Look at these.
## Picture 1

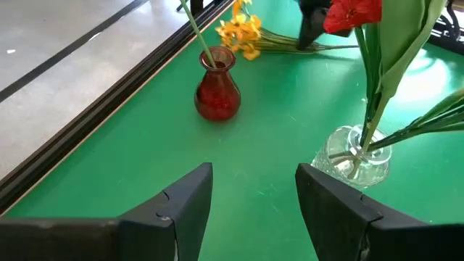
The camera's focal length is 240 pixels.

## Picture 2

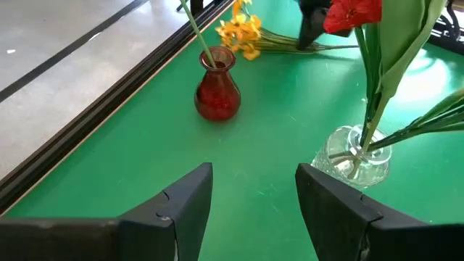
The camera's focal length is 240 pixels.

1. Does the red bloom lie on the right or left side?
right
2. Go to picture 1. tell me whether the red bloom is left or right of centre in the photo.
right
